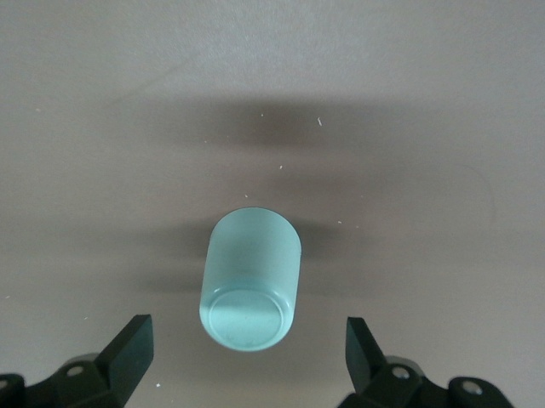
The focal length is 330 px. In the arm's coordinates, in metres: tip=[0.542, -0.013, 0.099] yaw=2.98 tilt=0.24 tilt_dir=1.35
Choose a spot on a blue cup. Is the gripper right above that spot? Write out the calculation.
Blue cup: pixel (247, 310)
Spot straight below the gripper: (255, 299)
Gap right in the picture ≈ -0.005 m
Gap up in the picture ≈ -0.008 m
Picture right, in the arm's axes = (cos(yaw), sin(yaw)) = (cos(2.98), sin(2.98)) = (-0.987, 0.161)
Picture up, in the arm's axes = (-sin(yaw), cos(yaw)) = (-0.161, -0.987)
Move = gap right × picture right + gap up × picture up = -0.005 × (-0.987, 0.161) + (-0.008) × (-0.161, -0.987) = (0.006, 0.007) m
Target = tip + move = (0.542, -0.013) + (0.006, 0.007) = (0.548, -0.006) m
Length of the move = √(0.006² + 0.007²) = 0.009 m
Lined up (within 0.02 m)? 0.009 < 0.02, so yes
